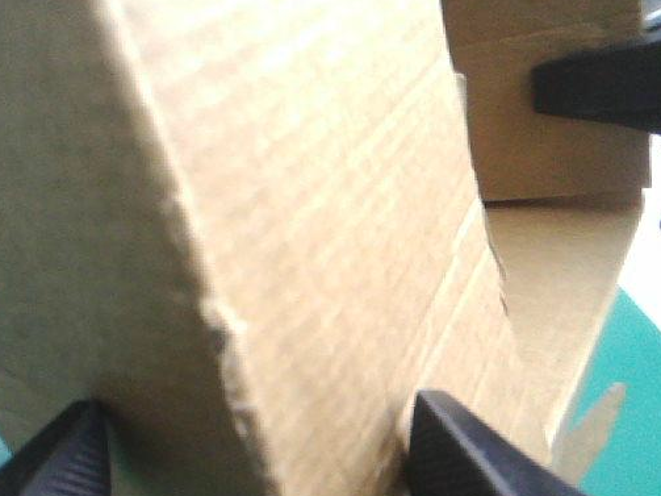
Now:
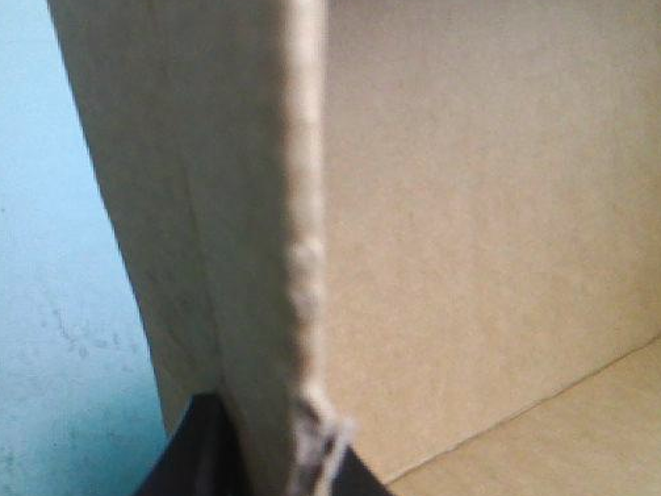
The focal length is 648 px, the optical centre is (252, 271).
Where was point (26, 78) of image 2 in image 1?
out of view
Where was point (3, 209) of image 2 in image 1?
out of view
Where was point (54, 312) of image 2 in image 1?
out of view
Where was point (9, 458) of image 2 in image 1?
out of view
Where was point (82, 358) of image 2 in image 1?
out of view
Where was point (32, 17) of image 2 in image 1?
out of view
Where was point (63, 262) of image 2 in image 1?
out of view
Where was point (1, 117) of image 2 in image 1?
out of view
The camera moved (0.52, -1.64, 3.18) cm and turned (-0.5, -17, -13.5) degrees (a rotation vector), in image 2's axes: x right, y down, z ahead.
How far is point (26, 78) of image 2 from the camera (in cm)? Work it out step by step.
Same point in image 1: out of view, so can't triangulate
Depth by eye ≈ 44.6 cm
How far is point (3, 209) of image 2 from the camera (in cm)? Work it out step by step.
Same point in image 1: out of view, so can't triangulate
Depth by eye ≈ 40.0 cm
